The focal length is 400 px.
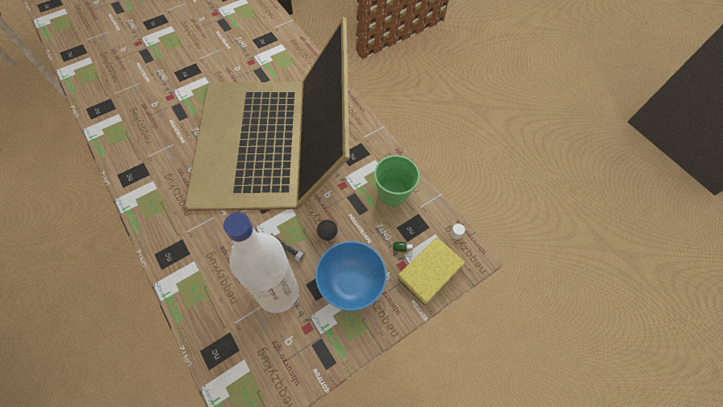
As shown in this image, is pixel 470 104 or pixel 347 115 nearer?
pixel 347 115

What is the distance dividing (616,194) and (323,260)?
160.6 cm

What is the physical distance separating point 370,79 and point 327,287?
1539 millimetres

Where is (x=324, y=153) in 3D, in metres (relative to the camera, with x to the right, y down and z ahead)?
(-0.066, -0.089, 0.717)

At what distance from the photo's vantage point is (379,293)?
68.1 cm

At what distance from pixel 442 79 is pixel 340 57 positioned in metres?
1.426

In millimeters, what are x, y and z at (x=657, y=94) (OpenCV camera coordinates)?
(1312, -482, 1776)

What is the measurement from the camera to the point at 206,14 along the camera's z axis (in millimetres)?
1051

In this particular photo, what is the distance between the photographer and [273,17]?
105.3 centimetres

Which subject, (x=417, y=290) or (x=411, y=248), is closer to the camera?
(x=417, y=290)

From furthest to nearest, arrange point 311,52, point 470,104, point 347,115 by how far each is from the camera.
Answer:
point 470,104 → point 311,52 → point 347,115

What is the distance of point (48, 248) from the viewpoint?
158.4 centimetres

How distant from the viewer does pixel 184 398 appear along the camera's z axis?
1359 millimetres

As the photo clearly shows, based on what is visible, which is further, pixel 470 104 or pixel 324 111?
pixel 470 104

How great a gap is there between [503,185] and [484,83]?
1.962 feet

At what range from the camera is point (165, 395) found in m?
1.362

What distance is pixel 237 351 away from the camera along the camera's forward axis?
2.222ft

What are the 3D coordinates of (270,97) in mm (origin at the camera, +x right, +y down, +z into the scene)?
(-207, -242, 914)

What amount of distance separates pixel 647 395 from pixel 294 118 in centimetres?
153.1

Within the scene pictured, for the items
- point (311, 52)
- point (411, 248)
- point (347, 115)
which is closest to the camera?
point (347, 115)

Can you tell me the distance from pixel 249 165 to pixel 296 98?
20.1 centimetres

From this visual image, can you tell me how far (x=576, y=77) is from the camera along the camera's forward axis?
2.089 metres

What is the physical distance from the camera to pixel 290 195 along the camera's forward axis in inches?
31.59
